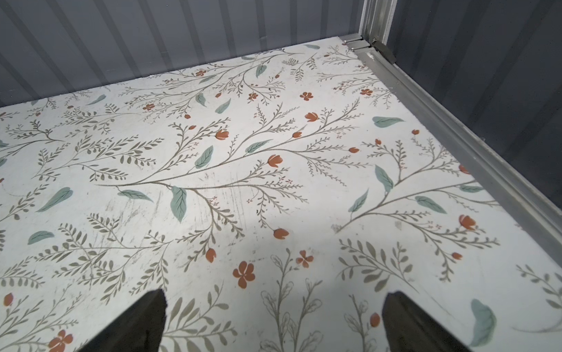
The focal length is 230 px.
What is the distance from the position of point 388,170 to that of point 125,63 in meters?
0.427

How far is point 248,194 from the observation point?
213 mm

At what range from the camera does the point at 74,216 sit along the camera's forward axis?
0.210 m

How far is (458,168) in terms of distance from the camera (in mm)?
215

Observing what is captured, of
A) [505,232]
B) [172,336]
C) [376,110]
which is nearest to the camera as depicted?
[172,336]

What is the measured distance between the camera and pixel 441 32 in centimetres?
31.4

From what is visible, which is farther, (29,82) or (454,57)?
(29,82)

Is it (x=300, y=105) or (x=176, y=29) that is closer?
(x=300, y=105)

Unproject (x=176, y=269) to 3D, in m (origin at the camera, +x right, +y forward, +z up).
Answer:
(-0.080, 0.177, -0.066)

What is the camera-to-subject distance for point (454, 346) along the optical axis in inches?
2.60

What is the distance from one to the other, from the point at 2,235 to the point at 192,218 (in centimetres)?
17.3

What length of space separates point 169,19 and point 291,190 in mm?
328

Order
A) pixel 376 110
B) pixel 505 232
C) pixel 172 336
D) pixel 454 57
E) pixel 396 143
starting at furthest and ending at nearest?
pixel 454 57, pixel 376 110, pixel 396 143, pixel 505 232, pixel 172 336

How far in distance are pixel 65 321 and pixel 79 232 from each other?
6.9 cm

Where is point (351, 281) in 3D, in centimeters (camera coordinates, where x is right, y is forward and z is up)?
(4.9, 16.4, -6.9)

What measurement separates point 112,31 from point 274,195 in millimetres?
359

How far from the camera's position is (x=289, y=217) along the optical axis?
0.645 ft

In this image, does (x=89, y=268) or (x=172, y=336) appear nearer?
(x=172, y=336)

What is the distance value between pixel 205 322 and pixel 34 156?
283mm

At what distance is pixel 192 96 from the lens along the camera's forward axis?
315mm

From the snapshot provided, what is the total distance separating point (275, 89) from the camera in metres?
0.312

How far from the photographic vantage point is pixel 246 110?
0.289 meters

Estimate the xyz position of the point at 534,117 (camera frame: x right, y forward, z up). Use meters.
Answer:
(0.255, 0.236, 0.054)
